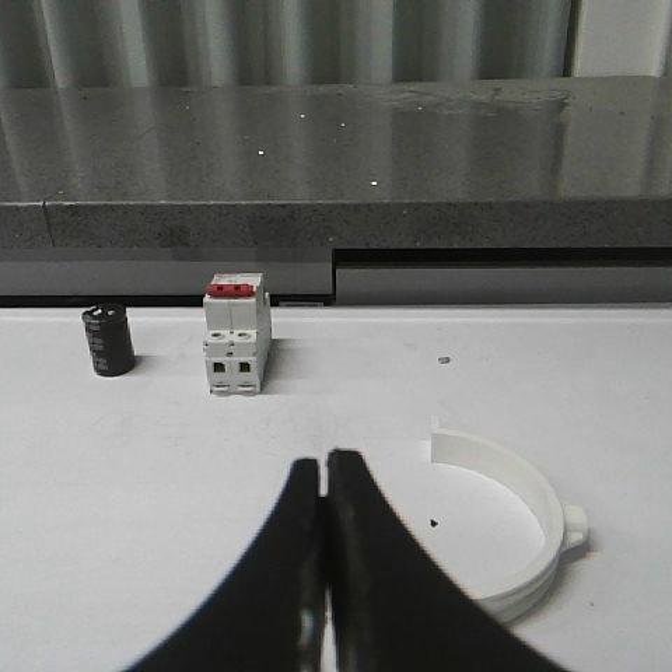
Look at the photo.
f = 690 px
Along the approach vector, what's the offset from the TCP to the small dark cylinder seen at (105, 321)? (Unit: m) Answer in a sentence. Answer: Looking down the gripper's axis, the fingertips are behind the small dark cylinder seen at (105, 321) by 0.353 m.
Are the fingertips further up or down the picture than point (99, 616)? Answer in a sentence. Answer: In the picture, the fingertips appear further up.
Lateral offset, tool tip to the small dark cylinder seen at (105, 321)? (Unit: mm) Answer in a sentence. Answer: Seen from the wrist camera, the small dark cylinder seen at (105, 321) is offset from the fingertips by 156 mm to the left.
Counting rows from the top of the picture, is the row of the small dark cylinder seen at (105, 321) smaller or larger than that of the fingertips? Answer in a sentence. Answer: The row number is smaller for the small dark cylinder seen at (105, 321).
